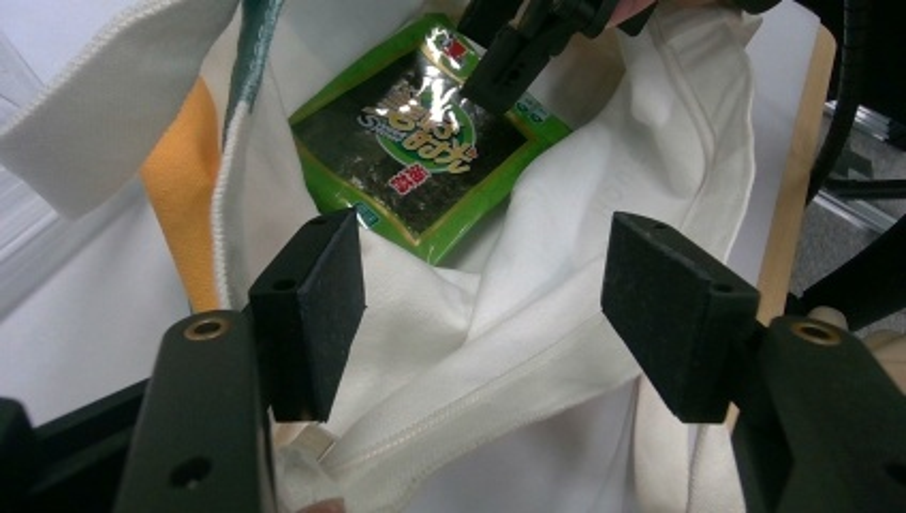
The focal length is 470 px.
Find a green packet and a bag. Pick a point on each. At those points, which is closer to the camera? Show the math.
Green packet: at (411, 154), depth ≈ 22.3 cm
Bag: at (488, 347), depth ≈ 15.0 cm
Comparison: 15.0 < 22.3
Answer: bag
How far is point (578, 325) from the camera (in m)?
0.154
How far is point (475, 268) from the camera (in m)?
0.211
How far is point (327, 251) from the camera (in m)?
0.089
